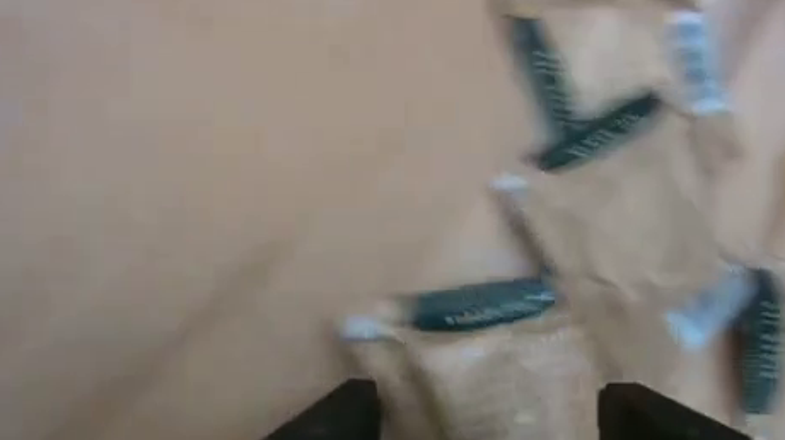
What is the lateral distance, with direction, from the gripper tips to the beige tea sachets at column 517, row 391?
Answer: 0.6cm to the right.
